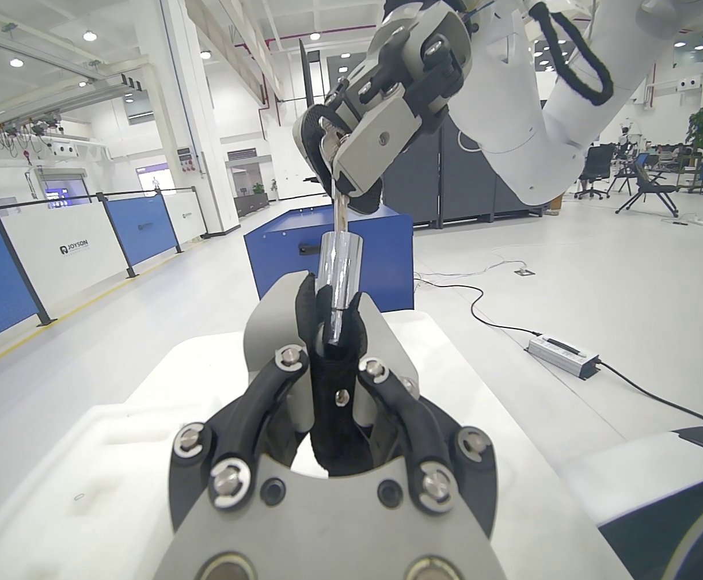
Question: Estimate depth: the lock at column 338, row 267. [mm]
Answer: Around 125 mm

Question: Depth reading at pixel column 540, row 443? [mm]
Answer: Around 935 mm

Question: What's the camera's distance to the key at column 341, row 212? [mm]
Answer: Around 134 mm

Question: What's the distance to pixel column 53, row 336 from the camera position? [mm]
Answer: Around 2114 mm

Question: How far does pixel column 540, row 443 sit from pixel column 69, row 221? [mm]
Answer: Around 4514 mm

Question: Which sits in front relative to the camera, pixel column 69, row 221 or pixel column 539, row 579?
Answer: Pixel column 539, row 579

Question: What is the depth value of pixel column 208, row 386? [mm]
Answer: Around 465 mm

